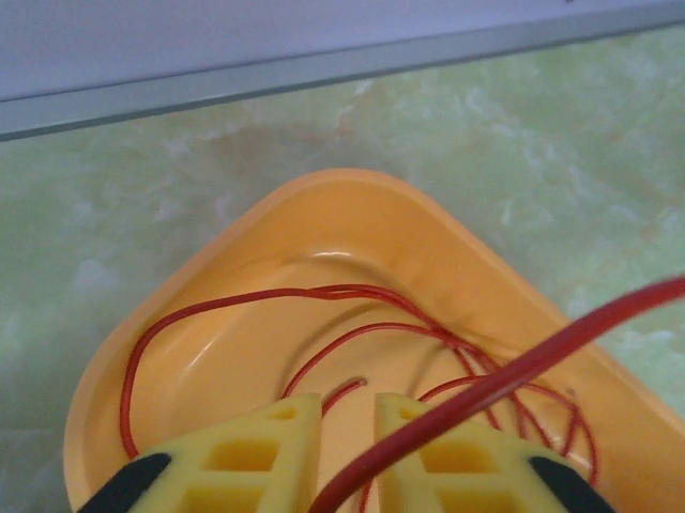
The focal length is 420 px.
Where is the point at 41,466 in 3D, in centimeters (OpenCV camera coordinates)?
(-12.8, 8.9, 17.6)

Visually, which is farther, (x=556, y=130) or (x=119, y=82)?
(x=556, y=130)

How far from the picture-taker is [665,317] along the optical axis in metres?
0.258

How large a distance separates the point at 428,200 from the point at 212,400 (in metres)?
0.131

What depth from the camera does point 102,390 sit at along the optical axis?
13.5 cm

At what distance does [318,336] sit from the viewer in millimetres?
210

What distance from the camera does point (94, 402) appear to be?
132 mm

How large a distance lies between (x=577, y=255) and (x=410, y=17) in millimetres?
199

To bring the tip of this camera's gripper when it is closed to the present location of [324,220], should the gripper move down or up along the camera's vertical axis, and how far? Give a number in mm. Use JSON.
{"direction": "up", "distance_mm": 46}

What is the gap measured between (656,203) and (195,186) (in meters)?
0.302

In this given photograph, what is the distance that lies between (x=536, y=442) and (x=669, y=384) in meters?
0.100

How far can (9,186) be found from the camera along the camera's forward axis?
21.0cm

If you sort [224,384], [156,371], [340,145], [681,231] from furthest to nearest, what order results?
[681,231] → [340,145] → [224,384] → [156,371]

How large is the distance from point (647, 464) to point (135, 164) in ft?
0.954

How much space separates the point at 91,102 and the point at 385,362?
22.4 centimetres

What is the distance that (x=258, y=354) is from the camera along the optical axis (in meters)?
0.201

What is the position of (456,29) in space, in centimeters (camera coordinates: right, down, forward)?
(8.7, -17.4, 31.9)

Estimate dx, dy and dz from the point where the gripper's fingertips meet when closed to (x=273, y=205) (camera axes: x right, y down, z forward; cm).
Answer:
(-2.8, -4.9, 6.6)

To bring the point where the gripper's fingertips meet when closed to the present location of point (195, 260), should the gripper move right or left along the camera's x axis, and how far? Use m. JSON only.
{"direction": "left", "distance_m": 0.054}

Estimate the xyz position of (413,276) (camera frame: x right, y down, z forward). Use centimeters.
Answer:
(3.6, 1.0, 21.3)

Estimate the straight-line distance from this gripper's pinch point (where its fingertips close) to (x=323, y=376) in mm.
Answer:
114

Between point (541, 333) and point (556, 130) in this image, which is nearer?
point (541, 333)

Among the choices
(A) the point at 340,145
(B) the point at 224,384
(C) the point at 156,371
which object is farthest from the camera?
(A) the point at 340,145

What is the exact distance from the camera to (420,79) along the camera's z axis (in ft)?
0.925

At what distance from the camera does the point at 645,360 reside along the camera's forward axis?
9.71 inches

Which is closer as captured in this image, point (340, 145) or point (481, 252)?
point (481, 252)

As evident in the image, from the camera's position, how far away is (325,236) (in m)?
0.206
